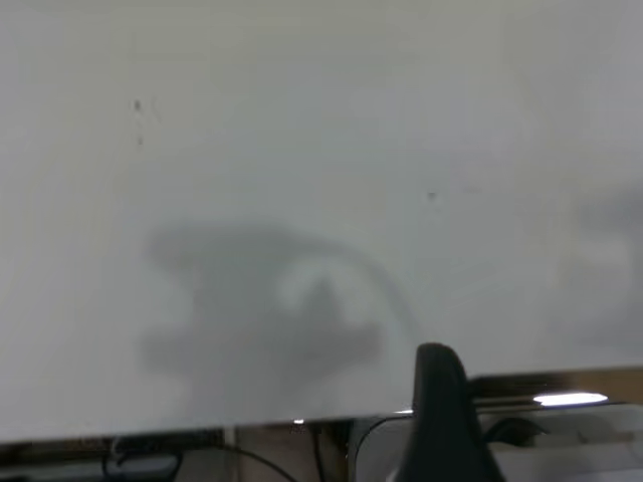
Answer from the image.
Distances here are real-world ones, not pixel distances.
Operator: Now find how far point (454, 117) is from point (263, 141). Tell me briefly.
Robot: Point (454, 117) lies at a distance from point (263, 141) of about 13.6cm.
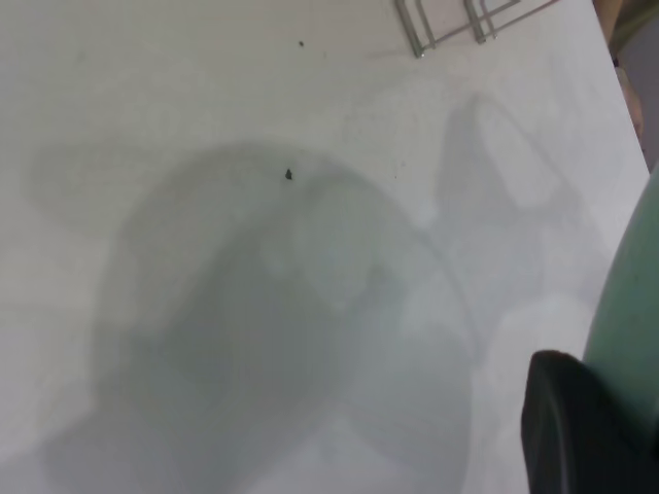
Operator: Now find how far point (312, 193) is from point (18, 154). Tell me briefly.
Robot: Point (312, 193) lies at a distance from point (18, 154) of about 11.8cm.
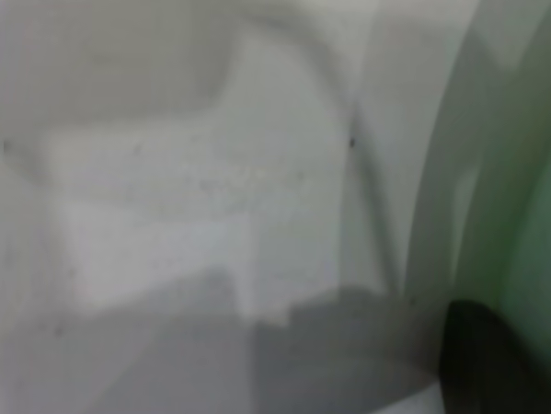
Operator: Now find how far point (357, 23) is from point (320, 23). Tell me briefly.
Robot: Point (357, 23) lies at a distance from point (320, 23) of about 0.9cm.
